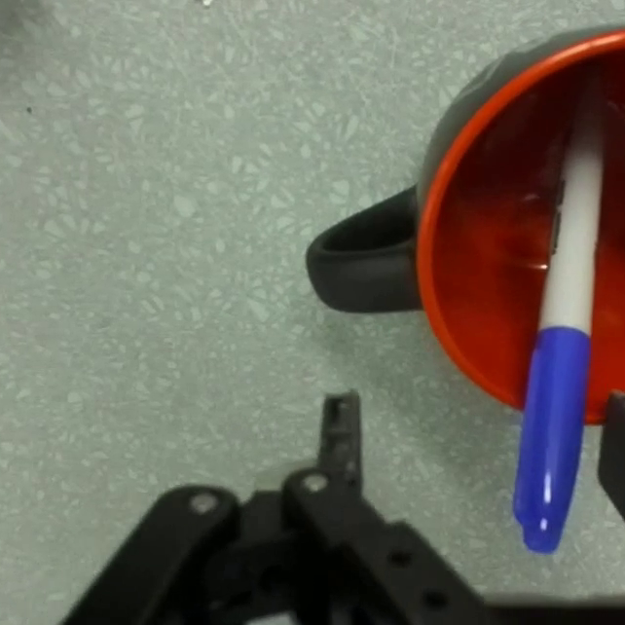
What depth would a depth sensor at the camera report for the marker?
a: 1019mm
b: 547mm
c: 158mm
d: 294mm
c
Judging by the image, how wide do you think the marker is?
12mm.
